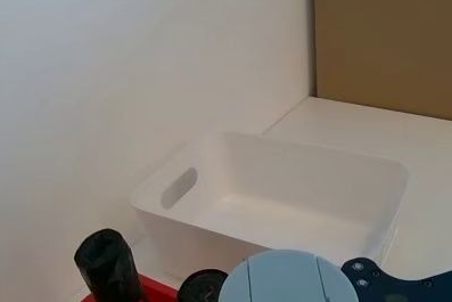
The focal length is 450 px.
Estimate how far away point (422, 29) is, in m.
0.808
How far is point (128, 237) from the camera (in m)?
0.625
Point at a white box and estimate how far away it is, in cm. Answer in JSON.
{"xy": [238, 195], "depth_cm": 68.9}
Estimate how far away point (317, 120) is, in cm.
90.1
